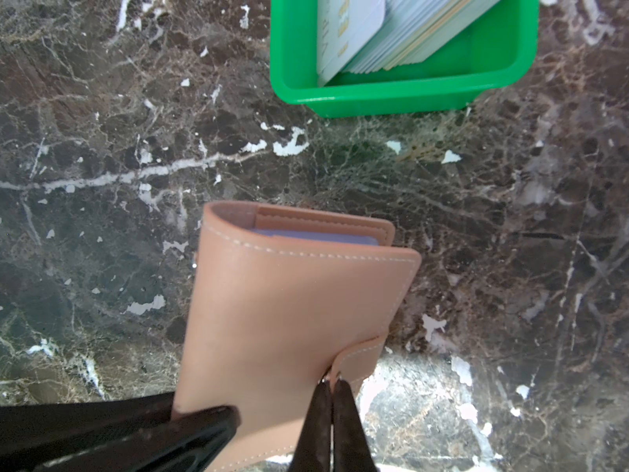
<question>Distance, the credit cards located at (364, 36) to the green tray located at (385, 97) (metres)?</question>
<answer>0.025 m or so.</answer>
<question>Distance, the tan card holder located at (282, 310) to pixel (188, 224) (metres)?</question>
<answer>0.119 m or so.</answer>
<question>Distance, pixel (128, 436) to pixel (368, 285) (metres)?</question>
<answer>0.086 m or so.</answer>
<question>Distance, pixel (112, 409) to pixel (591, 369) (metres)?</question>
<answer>0.195 m or so.</answer>
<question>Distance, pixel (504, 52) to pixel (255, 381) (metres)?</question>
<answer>0.142 m or so.</answer>
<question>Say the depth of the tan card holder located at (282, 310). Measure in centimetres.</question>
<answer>That's 7.9 cm.</answer>
